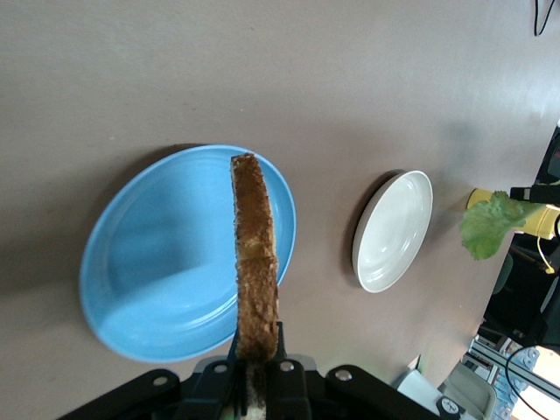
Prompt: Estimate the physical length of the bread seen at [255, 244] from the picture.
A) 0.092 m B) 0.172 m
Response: A

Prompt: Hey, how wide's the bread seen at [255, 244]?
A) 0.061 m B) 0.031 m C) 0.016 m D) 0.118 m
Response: C

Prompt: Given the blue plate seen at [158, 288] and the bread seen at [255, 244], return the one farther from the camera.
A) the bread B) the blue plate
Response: B

